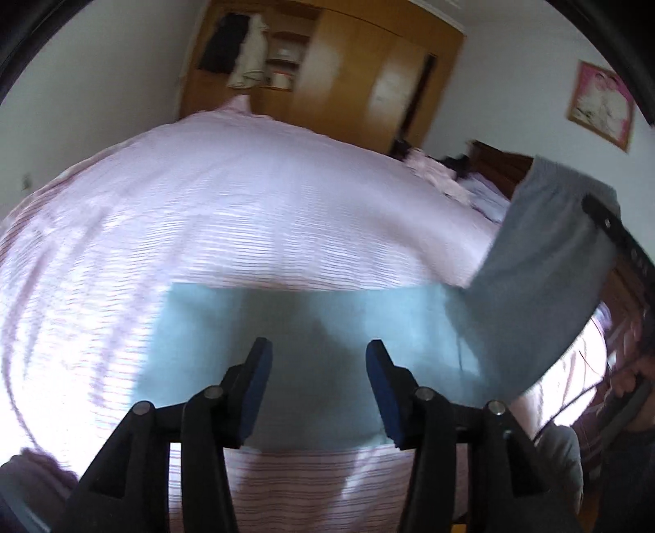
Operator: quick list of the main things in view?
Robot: Bed, cloth, wardrobe, wall picture, hanging clothes, grippers
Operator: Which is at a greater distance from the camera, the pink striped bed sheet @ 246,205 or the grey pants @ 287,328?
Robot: the pink striped bed sheet
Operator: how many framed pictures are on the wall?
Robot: There is one framed picture on the wall.
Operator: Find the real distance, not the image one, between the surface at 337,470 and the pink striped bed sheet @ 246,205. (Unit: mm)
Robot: about 362 mm
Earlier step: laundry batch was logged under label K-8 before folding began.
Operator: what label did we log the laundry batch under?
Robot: The laundry batch was logged under label K-8.
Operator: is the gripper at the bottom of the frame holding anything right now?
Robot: No, its jaws are open and it doesn't appear to be holding anything.
